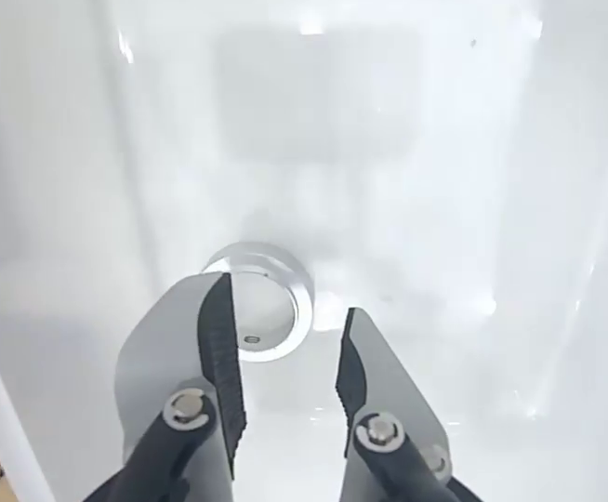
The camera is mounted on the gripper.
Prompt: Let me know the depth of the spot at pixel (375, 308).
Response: Maybe 185 mm.

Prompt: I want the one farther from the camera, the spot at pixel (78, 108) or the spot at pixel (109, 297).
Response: The spot at pixel (109, 297) is further away.

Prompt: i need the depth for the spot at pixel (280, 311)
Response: 184 mm or so.

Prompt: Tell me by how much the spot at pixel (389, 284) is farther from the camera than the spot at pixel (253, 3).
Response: The gap is 29 mm.

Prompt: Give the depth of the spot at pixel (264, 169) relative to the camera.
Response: The camera is 169 mm from the spot at pixel (264, 169).

